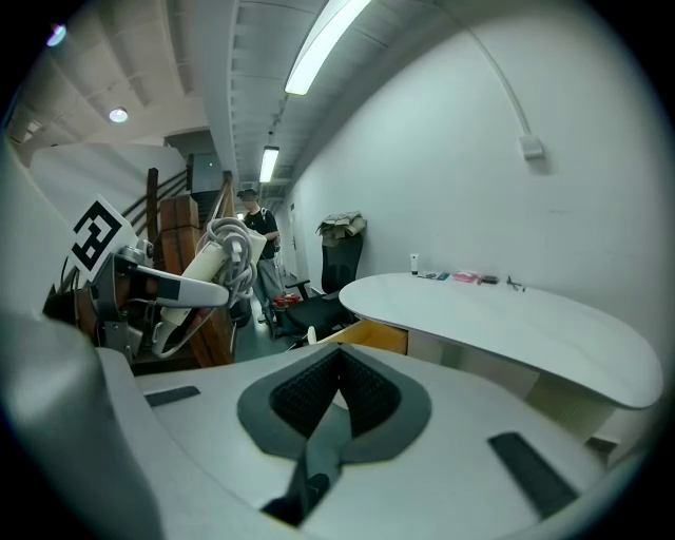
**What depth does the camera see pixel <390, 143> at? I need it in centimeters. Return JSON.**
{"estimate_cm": 91.0}

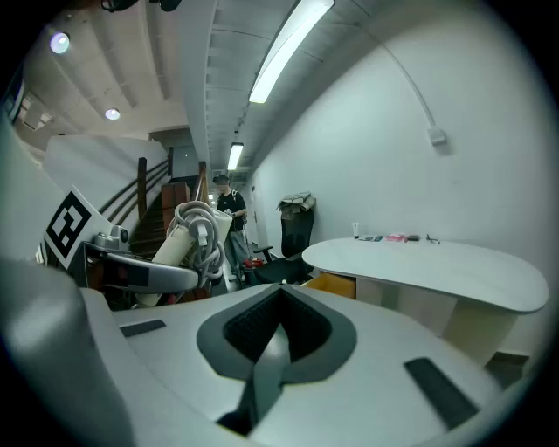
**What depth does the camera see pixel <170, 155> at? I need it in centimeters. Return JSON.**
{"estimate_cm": 371.1}

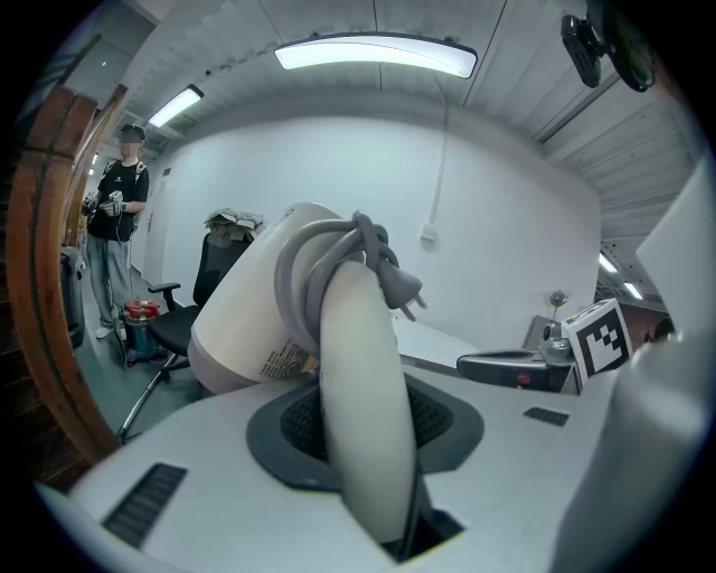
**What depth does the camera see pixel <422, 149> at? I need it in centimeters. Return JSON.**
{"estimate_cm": 95.8}

